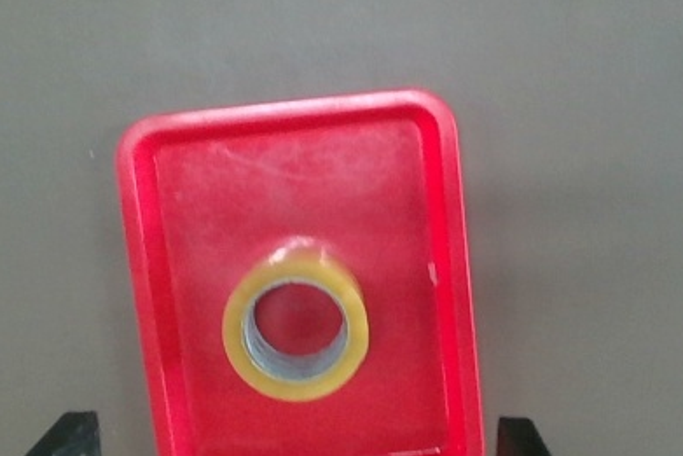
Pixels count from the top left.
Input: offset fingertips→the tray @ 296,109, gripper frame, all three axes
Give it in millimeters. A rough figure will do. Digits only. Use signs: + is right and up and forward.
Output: -28, 78, 382
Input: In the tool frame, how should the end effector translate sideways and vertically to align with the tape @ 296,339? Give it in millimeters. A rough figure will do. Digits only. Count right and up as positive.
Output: -31, -115
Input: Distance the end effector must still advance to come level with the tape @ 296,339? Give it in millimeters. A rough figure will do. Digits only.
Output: 398
